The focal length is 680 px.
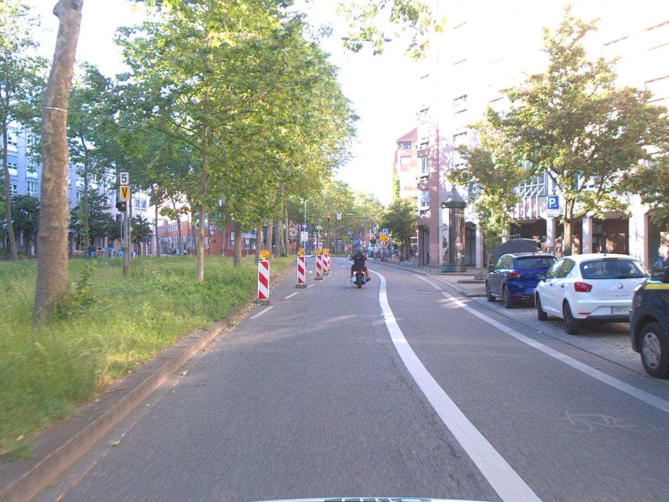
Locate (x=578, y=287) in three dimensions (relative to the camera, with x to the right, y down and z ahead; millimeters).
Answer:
(4535, 649, 12513)

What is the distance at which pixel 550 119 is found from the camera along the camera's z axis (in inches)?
843

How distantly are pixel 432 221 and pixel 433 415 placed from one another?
165 ft

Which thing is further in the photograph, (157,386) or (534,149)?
(534,149)

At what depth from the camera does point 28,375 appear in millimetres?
5806

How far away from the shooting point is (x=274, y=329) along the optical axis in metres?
12.8

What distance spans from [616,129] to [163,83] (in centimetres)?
1547

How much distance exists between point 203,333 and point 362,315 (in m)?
5.63

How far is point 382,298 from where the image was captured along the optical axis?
20916 mm

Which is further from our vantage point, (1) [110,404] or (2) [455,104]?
(2) [455,104]

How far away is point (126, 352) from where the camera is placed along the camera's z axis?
314 inches

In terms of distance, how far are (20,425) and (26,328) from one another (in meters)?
2.92

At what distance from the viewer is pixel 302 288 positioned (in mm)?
26350

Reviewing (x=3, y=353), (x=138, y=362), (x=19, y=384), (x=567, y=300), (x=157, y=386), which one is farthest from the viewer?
(x=567, y=300)

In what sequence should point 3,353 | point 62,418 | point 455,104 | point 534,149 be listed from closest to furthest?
point 62,418
point 3,353
point 534,149
point 455,104

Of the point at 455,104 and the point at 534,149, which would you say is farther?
the point at 455,104

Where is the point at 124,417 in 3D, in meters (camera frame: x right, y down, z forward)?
(-1.86, 1.41, 6.03)

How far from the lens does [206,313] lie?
40.5ft

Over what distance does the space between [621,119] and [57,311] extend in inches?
786

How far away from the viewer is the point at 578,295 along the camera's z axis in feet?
41.1

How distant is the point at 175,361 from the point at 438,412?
11.4ft

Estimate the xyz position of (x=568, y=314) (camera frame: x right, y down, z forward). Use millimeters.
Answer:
(4522, 1174, 13032)

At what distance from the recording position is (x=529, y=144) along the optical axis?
2370 cm
